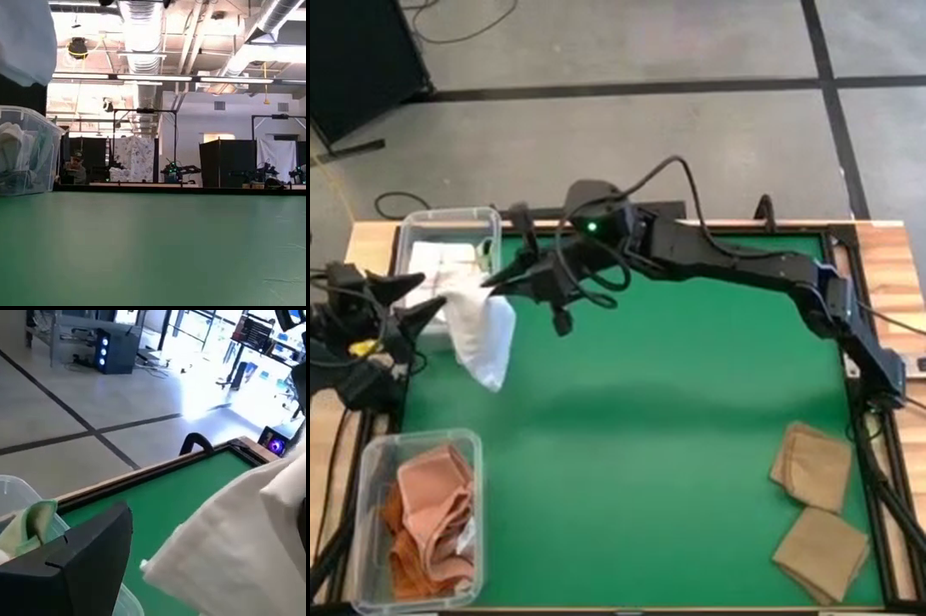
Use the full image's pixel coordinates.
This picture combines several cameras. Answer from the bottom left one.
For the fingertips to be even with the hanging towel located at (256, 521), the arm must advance 6 mm.
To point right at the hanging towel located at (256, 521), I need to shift 18 mm right and 8 mm down.
